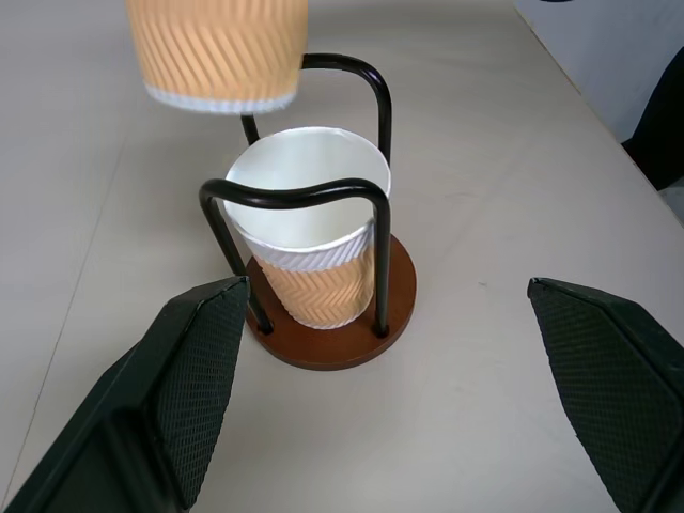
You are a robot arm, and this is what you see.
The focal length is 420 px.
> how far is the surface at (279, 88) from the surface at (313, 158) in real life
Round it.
The distance is about 6 centimetres.
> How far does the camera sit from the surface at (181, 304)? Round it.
It's 8 centimetres away.
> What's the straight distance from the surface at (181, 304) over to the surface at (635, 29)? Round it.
Close to 111 centimetres.
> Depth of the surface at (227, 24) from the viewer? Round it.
That's 12 centimetres.
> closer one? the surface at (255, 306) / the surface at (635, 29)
The nearer one is the surface at (255, 306).
